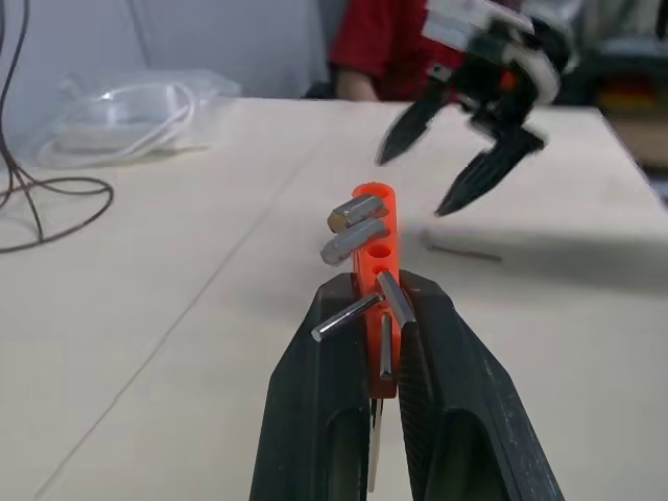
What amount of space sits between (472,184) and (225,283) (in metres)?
0.20

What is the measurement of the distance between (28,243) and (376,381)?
435mm

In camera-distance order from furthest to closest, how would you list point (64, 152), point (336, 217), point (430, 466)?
1. point (64, 152)
2. point (336, 217)
3. point (430, 466)

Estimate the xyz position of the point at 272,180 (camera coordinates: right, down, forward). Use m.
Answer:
(-0.070, -0.085, 0.478)

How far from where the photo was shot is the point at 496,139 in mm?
273

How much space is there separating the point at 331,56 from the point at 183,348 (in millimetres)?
768

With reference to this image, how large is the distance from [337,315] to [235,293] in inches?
10.22

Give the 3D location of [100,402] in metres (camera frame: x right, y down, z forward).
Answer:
(-0.139, 0.089, 0.246)

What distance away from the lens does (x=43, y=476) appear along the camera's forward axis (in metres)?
0.21

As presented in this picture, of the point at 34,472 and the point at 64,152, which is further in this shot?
the point at 64,152

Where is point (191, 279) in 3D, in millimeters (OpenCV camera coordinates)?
(-115, 21, 337)

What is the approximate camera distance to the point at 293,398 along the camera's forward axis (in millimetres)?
61

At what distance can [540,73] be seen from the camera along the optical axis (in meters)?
0.25

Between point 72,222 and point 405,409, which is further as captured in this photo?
point 72,222

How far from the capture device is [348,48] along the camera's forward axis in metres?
0.84

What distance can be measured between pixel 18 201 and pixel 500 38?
50.8cm

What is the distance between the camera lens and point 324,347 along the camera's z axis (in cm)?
6.7

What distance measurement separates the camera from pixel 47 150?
55.5cm

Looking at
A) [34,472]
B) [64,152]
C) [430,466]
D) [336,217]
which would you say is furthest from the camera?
[64,152]

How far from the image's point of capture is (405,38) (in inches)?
32.55

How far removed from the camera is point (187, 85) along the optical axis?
1.863ft

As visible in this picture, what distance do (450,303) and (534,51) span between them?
9.14 inches

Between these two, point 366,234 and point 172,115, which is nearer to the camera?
point 366,234
